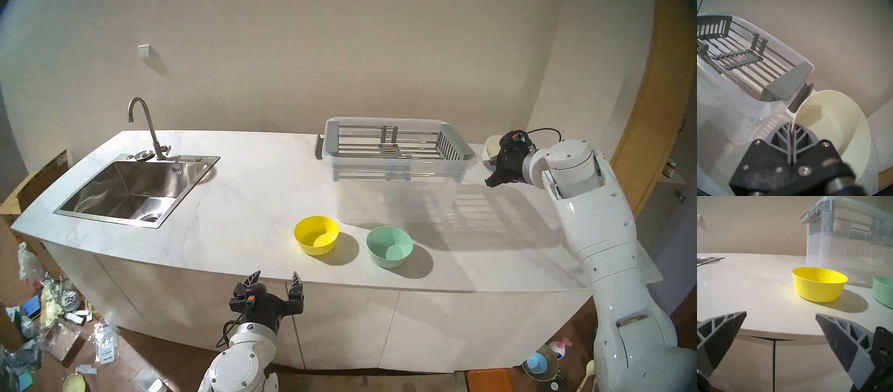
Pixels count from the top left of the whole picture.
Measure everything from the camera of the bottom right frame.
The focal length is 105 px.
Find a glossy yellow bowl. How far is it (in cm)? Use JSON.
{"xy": [819, 284], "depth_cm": 17.5}
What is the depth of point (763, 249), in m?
1.156
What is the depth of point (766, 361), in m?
0.137
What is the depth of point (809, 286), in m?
0.185
